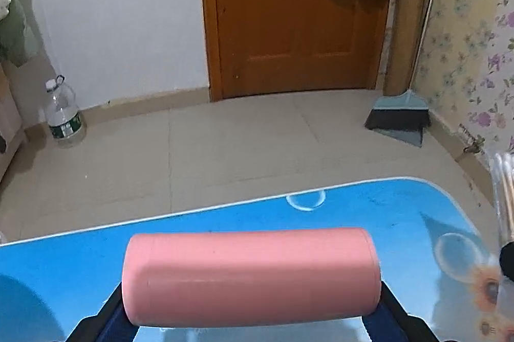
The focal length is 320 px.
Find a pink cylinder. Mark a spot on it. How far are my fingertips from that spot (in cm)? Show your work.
Where the fingertips would meet: pixel (251, 281), depth ~ 13.1 cm
Pink cylinder: pixel (222, 278), depth ~ 9.3 cm
Ahead = object depth - fingertip depth = 9.3 - 13.1 = -3.8 cm
Right of the fingertips ~ -0.9 cm
Down from the fingertips ~ -1.1 cm
Straight-line distance = sqrt(ahead**2 + right**2 + down**2) = sqrt((-3.8)**2 + (-0.9)**2 + (-1.1)**2) = 4.1 cm
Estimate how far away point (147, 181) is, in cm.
110.8
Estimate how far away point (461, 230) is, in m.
0.236
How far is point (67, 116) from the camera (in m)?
1.212
